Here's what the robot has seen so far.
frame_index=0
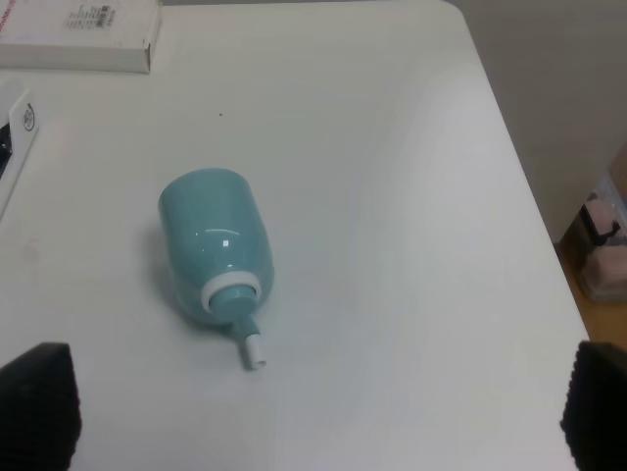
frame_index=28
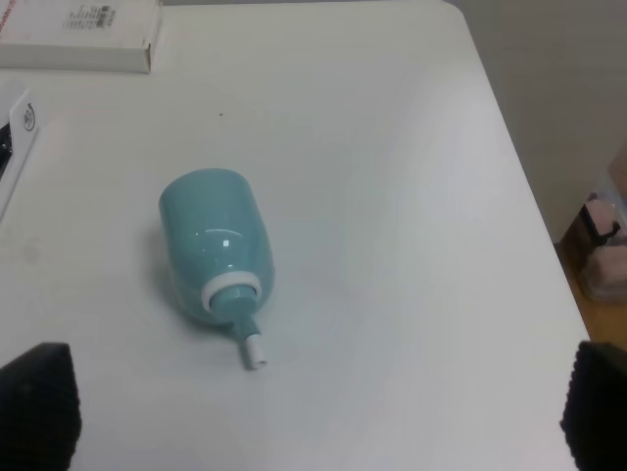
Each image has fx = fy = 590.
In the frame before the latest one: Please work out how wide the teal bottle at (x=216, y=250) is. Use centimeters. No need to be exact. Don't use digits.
Six centimetres
